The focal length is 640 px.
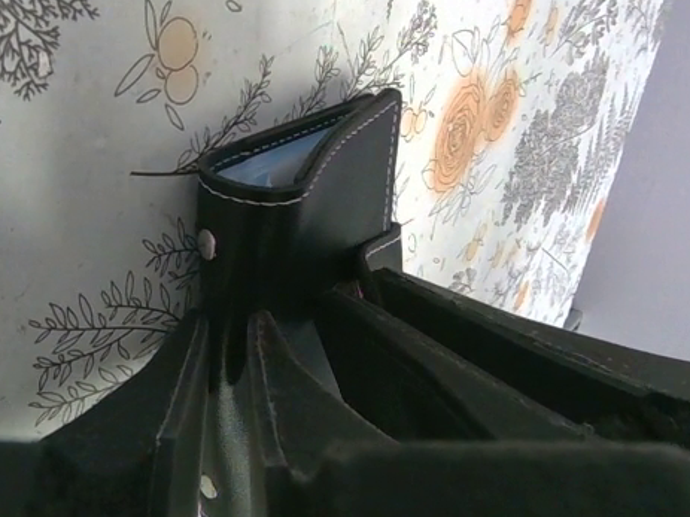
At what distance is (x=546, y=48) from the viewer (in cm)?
30.3

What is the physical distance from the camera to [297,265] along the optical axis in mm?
140

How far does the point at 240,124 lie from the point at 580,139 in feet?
1.100

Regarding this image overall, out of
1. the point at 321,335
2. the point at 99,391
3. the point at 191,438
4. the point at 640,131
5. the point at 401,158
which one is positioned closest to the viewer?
the point at 191,438

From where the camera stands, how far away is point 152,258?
0.419ft

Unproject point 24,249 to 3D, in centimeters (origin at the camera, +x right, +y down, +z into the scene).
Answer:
(-5.3, -0.1, 10.0)

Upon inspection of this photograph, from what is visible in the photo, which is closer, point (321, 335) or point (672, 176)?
point (321, 335)

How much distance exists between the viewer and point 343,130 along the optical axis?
14.1 cm

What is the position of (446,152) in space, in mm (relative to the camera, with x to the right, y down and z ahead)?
(36, -39, 245)

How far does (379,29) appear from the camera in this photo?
17.3 centimetres

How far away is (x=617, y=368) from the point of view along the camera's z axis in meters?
0.140

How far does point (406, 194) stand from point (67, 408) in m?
0.139

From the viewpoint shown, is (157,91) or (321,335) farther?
(321,335)

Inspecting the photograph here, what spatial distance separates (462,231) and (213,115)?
18.3 centimetres

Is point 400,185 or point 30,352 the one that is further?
point 400,185

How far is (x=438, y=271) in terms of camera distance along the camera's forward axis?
0.284 metres

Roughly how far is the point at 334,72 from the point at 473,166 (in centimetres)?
12.4

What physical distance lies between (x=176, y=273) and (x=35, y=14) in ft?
0.209

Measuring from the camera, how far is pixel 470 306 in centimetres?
16.3

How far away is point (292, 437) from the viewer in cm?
7.7

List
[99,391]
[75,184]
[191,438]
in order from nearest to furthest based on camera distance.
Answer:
[191,438], [75,184], [99,391]

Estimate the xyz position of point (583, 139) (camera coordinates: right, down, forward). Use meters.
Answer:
(0.147, -0.076, 0.431)

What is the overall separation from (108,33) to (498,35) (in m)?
0.182
